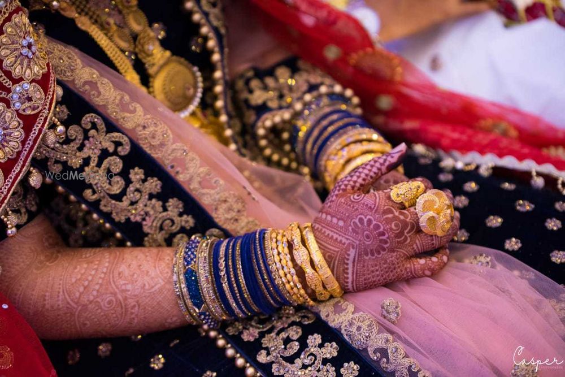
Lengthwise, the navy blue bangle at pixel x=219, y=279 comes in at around 2 inches.
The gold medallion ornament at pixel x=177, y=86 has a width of 2 inches.
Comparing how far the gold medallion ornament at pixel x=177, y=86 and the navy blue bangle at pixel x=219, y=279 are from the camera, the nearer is the navy blue bangle.
